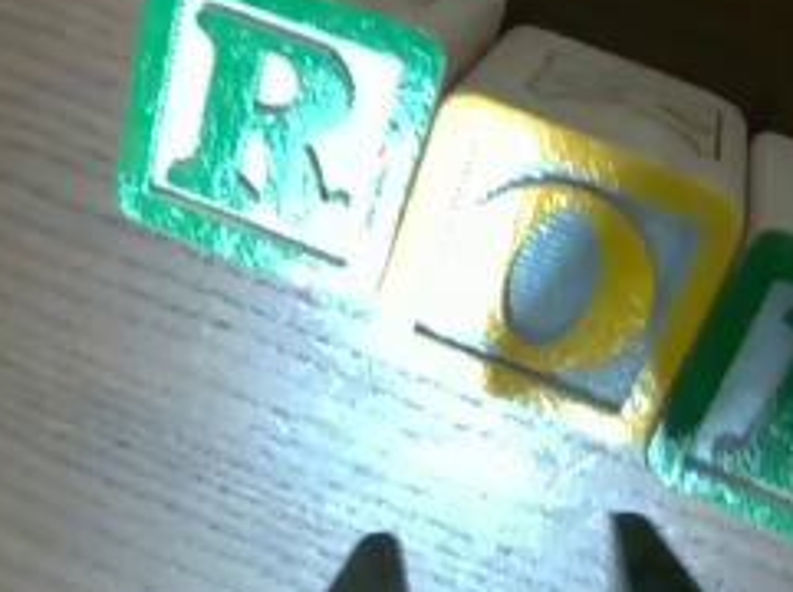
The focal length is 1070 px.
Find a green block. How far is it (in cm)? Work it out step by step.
Pixel: (307, 34)
Edge pixels: (136, 45), (424, 140)
Apparent size = √((424 - 136)² + (140 - 45)²) = 303 px
Physical size ≈ 3.0 cm
Depth = focal length · physical size / apparent size = 1070 · 3.0 / 303 = 10.6 cm
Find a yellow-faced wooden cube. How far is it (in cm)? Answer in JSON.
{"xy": [570, 228], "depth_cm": 10.0}
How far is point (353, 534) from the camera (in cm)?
16.0
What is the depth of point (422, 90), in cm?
9.9
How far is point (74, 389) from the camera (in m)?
0.161
